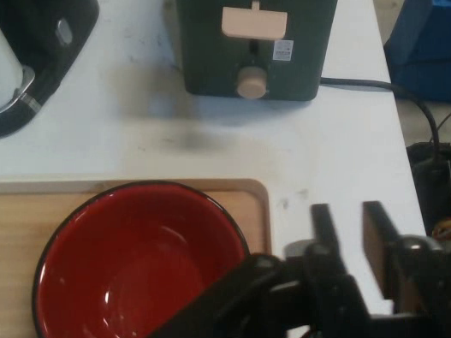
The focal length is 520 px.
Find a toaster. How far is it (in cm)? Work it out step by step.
Pixel: (257, 0)
Endpoints: (179, 20), (332, 20)
Size in the image = 332 - 179 = 153 px
Real size ≈ 12.5 cm
Depth = focal length · real size / size in the image = 520 · 12.5 / 153 = 42.5 cm
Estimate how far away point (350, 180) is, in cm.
49.4
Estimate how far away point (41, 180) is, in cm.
46.6
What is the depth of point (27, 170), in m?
0.480
